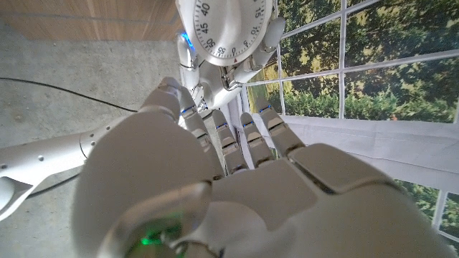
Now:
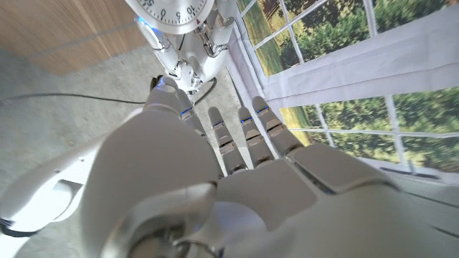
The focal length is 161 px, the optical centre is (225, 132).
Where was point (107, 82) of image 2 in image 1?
[87, 64]
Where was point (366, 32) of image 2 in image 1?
[336, 113]
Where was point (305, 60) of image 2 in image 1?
[286, 113]
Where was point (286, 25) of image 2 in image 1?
[278, 79]
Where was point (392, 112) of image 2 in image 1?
hidden
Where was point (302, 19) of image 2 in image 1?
[292, 81]
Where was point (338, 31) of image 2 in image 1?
[316, 102]
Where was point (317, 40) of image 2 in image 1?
[299, 102]
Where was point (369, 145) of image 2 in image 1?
hidden
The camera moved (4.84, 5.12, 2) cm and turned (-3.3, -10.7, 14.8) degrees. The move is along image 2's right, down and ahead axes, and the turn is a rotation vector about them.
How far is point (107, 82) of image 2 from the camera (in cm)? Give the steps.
Match in image 1: (87, 64)
Lens distortion: small, but non-square pixels can throw off triangulation
Depth by eye ≈ 78.3 cm
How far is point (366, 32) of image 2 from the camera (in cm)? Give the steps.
Match in image 1: (336, 113)
Lens distortion: small, but non-square pixels can throw off triangulation
Depth by eye ≈ 39.9 cm
